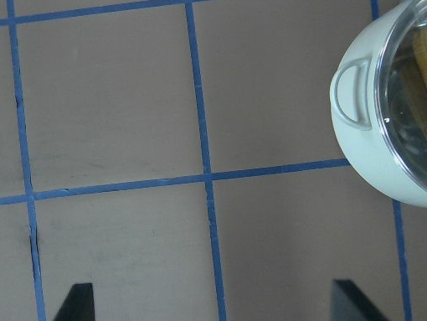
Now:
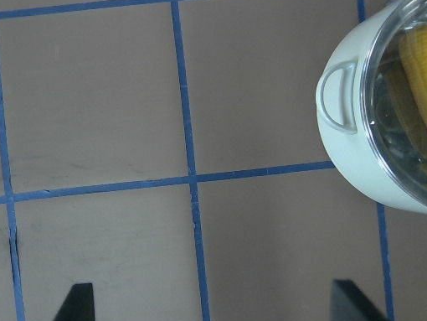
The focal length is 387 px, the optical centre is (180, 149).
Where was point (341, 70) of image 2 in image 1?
[355, 67]
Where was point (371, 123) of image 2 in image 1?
[385, 120]
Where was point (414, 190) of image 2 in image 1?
out of view
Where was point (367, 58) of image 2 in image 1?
[381, 54]
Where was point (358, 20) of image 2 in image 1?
[372, 18]
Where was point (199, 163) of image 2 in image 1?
[214, 162]
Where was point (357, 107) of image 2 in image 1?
[372, 104]
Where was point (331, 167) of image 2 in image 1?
[346, 164]
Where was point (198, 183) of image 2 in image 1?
[213, 182]
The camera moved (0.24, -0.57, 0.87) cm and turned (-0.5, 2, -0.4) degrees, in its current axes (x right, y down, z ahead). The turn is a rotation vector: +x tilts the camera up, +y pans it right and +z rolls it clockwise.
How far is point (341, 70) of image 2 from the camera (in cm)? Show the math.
Match in image 1: (355, 67)
Lens distortion: small
Without the rotation = (355, 67) rotated by (0.5, -2, 0.4) degrees = (340, 66)
Disparity in y = 66 − 70 = -4 px, too small to triangulate
Depth ≈ 39.9 cm
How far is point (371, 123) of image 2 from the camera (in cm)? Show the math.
Match in image 1: (385, 120)
Lens distortion: small
Without the rotation = (385, 120) rotated by (0.5, -2, 0.4) degrees = (368, 119)
Disparity in y = 119 − 123 = -4 px, too small to triangulate
Depth ≈ 36.5 cm
